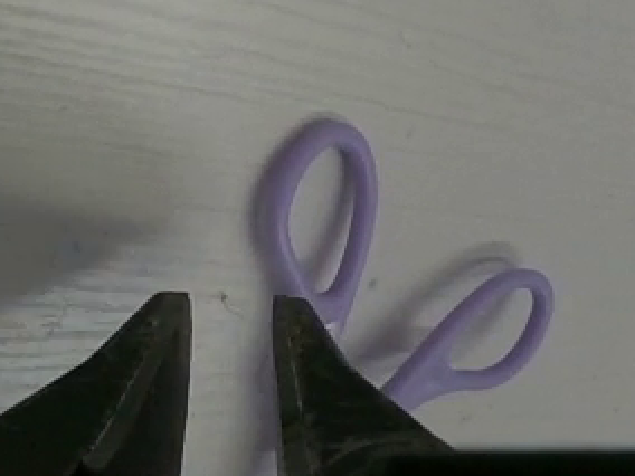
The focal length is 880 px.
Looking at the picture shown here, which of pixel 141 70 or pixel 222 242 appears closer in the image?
pixel 141 70

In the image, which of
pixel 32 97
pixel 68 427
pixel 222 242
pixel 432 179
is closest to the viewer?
pixel 68 427

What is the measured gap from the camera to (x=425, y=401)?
214mm

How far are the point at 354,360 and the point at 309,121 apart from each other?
5.9 centimetres

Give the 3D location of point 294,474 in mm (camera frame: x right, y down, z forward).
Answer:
(-2, 21, 78)

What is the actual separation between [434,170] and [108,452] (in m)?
0.129

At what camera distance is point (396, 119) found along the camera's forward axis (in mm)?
185

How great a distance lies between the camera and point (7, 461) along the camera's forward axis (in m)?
0.077

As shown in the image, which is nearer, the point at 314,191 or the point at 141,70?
the point at 141,70

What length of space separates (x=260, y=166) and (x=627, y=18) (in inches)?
4.07

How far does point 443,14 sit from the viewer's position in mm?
182

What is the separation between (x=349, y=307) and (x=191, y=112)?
57 mm

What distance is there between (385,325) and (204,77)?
75mm

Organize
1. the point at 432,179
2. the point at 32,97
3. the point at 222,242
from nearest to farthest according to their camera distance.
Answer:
the point at 32,97, the point at 222,242, the point at 432,179

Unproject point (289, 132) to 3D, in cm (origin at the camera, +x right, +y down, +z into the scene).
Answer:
(-0.6, -2.0, 17.0)

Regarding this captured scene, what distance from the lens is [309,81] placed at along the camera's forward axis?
0.169 m

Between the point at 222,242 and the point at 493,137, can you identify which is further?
the point at 493,137

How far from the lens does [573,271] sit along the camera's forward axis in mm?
234

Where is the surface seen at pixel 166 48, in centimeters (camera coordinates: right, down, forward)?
(-2.6, -3.3, 15.1)

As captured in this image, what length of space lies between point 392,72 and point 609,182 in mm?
80

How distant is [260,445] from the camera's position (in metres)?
0.193

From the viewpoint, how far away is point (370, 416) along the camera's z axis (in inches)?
3.62

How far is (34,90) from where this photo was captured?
141 millimetres
